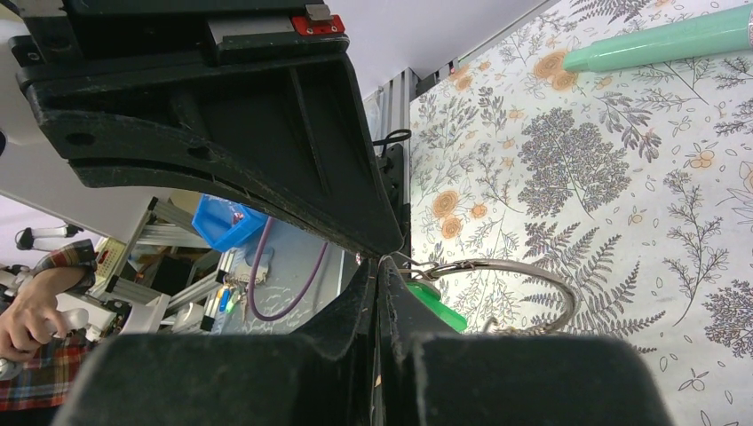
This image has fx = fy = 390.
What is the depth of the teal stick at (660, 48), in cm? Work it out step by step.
Real size ≈ 3.5 cm
Endpoints: (655, 26), (664, 62)
Size in pixels = √((664 − 655)² + (62 − 26)²) = 37 px
Distance from the camera = focal length × real size ÷ size in pixels = 390 × 3.5 ÷ 37 = 36.9 cm
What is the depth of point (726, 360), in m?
0.243
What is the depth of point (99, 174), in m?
0.135
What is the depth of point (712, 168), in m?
0.301
